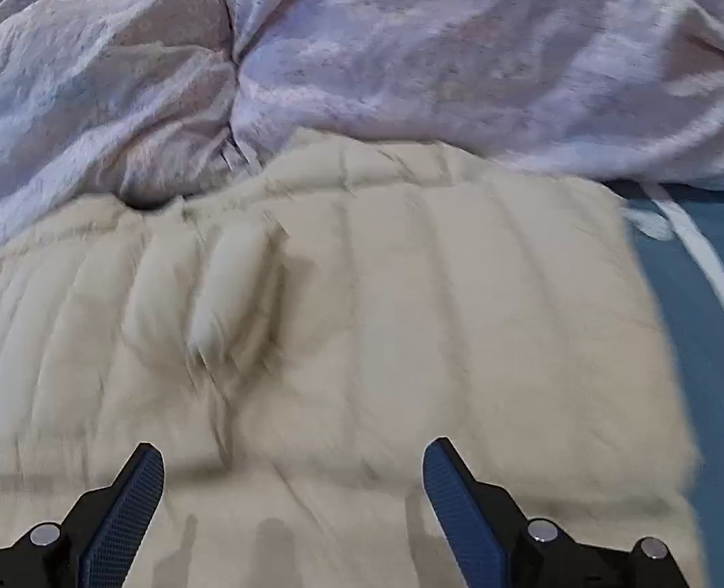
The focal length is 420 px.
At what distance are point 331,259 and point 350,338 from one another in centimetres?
5.3

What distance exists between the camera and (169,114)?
32.2 centimetres

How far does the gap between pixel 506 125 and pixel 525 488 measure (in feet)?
0.844

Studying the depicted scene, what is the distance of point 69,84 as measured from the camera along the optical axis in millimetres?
281

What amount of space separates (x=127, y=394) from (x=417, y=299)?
0.139m

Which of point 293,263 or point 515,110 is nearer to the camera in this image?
point 293,263

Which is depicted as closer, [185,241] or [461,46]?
[185,241]

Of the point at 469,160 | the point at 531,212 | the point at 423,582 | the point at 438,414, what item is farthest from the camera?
the point at 469,160

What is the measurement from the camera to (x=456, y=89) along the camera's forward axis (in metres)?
0.280

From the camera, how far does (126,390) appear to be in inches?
6.50

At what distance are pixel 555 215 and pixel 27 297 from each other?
30.9cm

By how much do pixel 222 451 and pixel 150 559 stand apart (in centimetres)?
5.6

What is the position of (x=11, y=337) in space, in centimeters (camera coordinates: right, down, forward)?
(-20.3, 2.0, 18.4)

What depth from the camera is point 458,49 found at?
10.19 inches

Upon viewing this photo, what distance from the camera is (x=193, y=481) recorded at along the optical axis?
151 mm

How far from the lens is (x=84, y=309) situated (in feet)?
0.605

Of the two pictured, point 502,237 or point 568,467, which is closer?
point 568,467

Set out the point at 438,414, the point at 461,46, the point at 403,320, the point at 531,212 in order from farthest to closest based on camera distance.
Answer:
the point at 461,46 > the point at 531,212 > the point at 403,320 > the point at 438,414

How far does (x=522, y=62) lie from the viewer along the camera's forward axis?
258 millimetres

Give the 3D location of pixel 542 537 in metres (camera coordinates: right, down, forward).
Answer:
(0.039, 0.047, 0.070)

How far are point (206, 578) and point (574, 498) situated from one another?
139 millimetres

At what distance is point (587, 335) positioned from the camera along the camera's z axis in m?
0.158

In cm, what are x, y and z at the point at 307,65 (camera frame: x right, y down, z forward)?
(-3.5, -18.0, 29.5)
